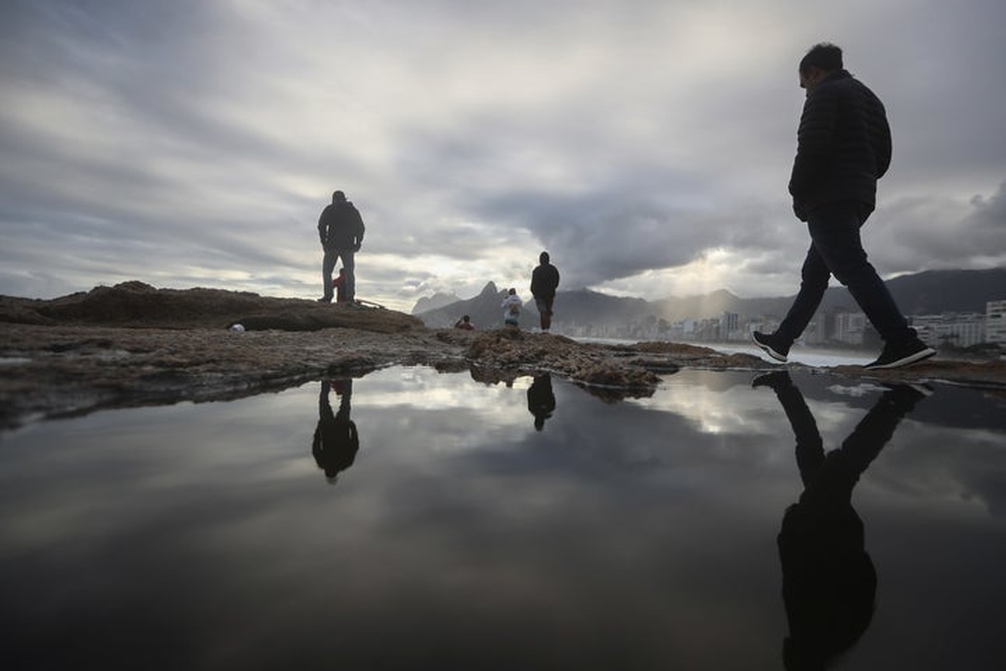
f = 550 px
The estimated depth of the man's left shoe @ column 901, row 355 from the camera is 295 cm.
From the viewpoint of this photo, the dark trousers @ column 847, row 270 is 296 cm away.
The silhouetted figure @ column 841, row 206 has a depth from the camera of 297 cm.
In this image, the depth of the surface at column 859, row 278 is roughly 295 cm.
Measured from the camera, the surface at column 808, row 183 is 300 cm away.
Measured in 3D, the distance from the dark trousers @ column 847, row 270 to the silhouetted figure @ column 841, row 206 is 35 cm.
